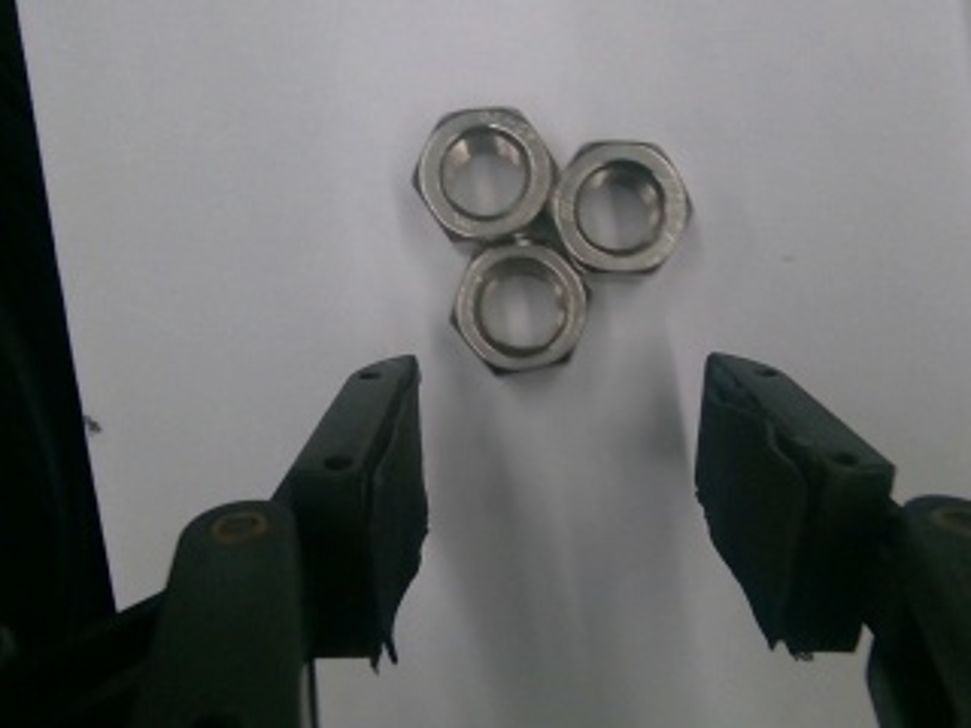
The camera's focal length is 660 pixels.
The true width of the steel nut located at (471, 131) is 0.021 metres.
